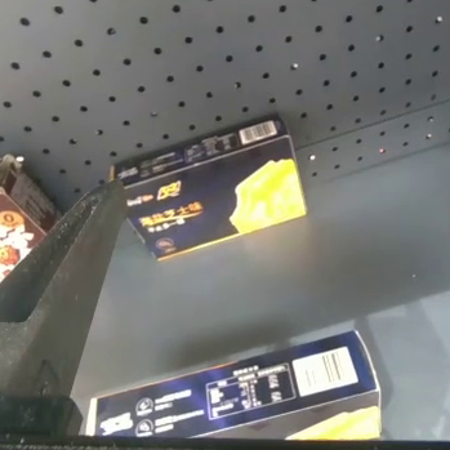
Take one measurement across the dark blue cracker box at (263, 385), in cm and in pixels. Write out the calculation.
True size ≈ 13.3 cm
Opposite edges: (143, 385), (378, 385)
Size in the image = 378 - 143 = 235 px
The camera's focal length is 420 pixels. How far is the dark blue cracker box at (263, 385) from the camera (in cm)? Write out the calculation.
Distance = focal length · true size / size in the image = 420 · 13.3 / 235 = 23.8 cm
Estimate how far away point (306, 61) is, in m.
0.354
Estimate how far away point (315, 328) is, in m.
0.357
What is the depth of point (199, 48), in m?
0.325
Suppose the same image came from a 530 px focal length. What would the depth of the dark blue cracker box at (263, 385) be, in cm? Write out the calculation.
Distance = focal length · true size / size in the image = 530 · 13.3 / 235 = 30.0 cm
